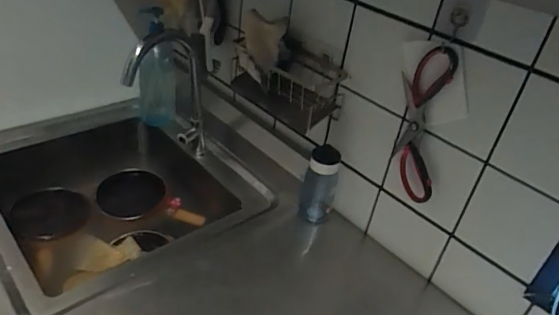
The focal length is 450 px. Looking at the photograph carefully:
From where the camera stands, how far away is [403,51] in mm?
713

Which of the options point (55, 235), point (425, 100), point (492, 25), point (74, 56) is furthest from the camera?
point (74, 56)

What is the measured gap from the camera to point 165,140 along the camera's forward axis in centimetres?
117.9

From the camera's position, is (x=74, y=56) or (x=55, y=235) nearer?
(x=55, y=235)

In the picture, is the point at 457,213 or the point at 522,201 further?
the point at 457,213

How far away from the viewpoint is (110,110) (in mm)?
1216

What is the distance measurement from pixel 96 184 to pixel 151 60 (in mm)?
343

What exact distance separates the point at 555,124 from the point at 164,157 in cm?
91.8

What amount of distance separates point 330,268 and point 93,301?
1.347 feet

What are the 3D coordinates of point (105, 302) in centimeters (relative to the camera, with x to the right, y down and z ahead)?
(-28.0, 23.3, 71.7)

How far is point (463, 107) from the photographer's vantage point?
0.67 meters

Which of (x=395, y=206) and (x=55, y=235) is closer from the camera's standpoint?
(x=395, y=206)

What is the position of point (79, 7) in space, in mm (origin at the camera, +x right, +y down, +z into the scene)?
(-499, -373, 1108)

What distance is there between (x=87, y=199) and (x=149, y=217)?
0.532ft

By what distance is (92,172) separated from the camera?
113.8cm

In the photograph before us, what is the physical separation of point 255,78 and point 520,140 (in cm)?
48.6

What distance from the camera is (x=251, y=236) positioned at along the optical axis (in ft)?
2.89

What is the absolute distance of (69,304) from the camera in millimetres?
718

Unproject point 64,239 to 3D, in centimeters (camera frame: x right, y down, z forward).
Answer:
(-47.4, 18.1, 98.0)

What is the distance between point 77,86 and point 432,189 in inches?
38.17

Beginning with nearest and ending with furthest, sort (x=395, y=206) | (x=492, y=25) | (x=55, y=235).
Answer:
(x=492, y=25) → (x=395, y=206) → (x=55, y=235)

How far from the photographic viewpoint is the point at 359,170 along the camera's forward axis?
0.87 meters

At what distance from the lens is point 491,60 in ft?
2.01
